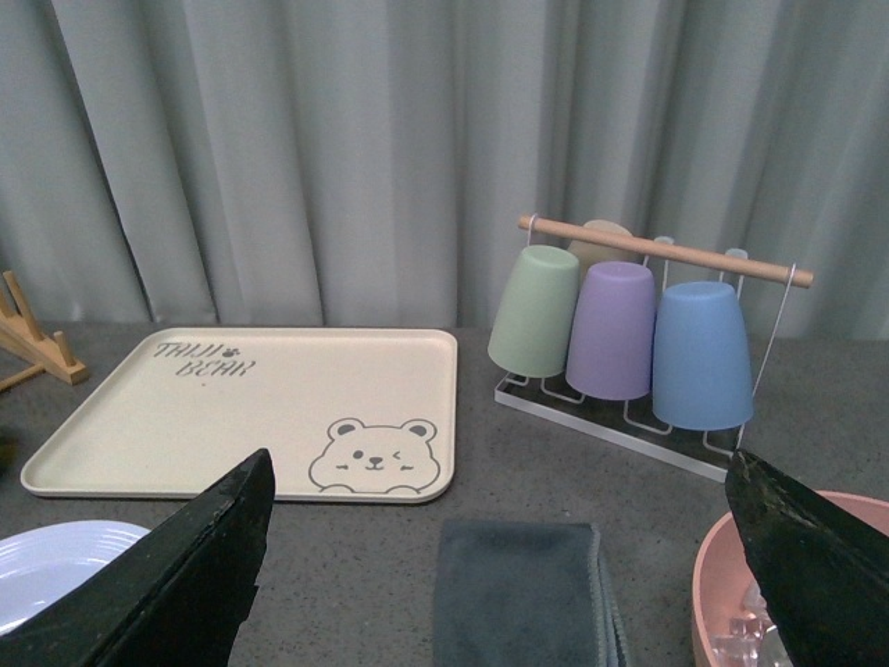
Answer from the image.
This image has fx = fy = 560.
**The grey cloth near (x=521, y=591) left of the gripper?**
No.

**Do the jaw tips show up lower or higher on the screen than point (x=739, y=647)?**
The jaw tips are higher in the photo.

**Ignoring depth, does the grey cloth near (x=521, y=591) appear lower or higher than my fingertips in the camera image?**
In the camera image, the grey cloth near (x=521, y=591) appears lower than the fingertips.

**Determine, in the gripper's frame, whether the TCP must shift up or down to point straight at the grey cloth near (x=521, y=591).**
Go down.

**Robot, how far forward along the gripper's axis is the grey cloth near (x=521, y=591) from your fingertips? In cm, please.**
Something like 16.3 cm.

